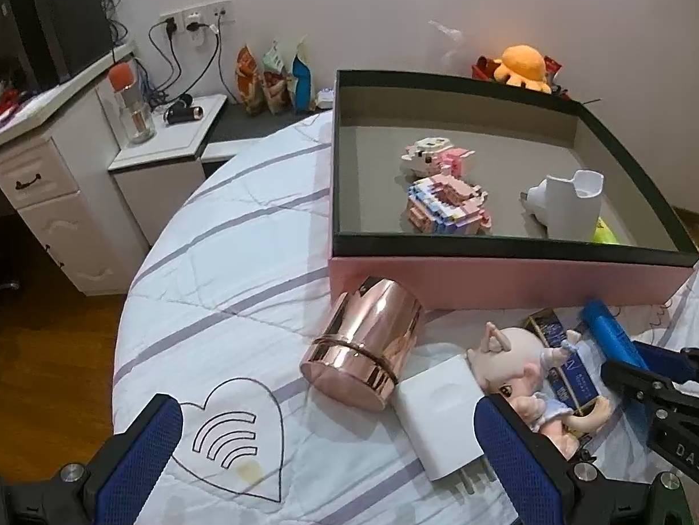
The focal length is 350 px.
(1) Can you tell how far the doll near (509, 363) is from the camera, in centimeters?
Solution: The estimated depth of the doll near (509, 363) from the camera is 14.5 centimeters.
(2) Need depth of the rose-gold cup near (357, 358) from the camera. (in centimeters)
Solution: Seen from the camera, the rose-gold cup near (357, 358) lies at a depth of 14.8 centimeters.
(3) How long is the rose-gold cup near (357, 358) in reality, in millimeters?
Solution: In real life, the rose-gold cup near (357, 358) is about 64 millimeters long.
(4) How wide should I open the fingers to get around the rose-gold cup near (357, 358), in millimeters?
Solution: For the rose-gold cup near (357, 358), the width is 40 millimeters.
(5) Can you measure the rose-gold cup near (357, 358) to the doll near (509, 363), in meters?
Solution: The actual distance between the rose-gold cup near (357, 358) and the doll near (509, 363) is close to 0.072 meters.
